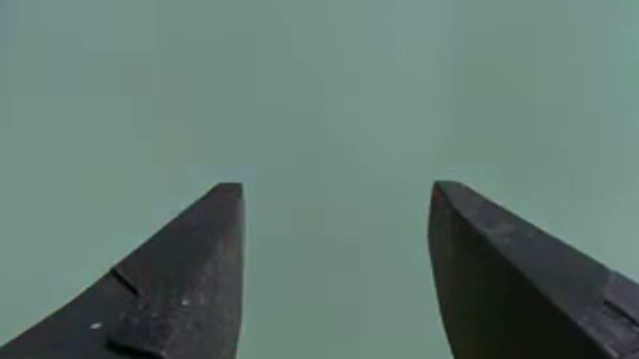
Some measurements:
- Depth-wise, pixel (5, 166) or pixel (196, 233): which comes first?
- Pixel (196, 233).
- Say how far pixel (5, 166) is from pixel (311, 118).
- ~80 millimeters.
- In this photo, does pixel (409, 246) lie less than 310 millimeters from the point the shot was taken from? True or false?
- True.
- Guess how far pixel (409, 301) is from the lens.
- ~193 millimeters.
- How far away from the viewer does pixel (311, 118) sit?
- ~194 millimeters.
